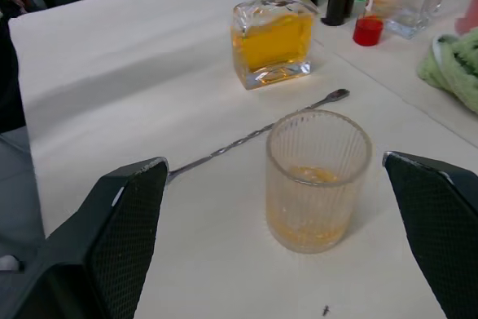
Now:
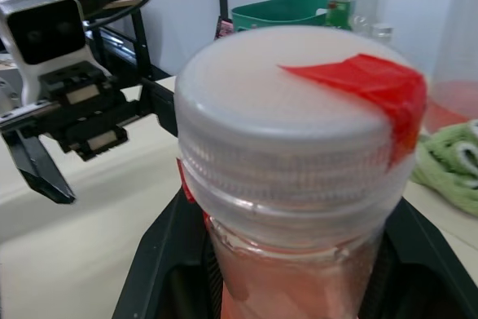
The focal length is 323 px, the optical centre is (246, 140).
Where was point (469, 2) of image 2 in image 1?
out of view
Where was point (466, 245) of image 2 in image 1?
[471, 147]
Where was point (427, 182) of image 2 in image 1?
[445, 85]
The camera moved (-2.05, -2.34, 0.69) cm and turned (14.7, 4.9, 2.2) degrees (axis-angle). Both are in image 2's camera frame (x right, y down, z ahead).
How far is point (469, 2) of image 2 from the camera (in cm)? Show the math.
Same point in image 1: out of view, so can't triangulate
Depth by eye ≈ 39.9 cm
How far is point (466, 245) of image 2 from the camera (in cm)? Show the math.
Same point in image 1: (471, 147)
Lens distortion: small
Without the rotation = (471, 147) rotated by (-14.7, -4.9, -2.2) degrees = (441, 221)
Shift in x = 441 - 466 = -25 px
Pixels from centre = 441 - 246 = 195 px
Depth = (focal length × move right - pixels from centre × move ahead) / shift = (323 × (-2.05) - 195 × 0.69) / (-25) = (-662.15 - 134.55) / (-25) = -796.7 / (-25) = 31.9 cm
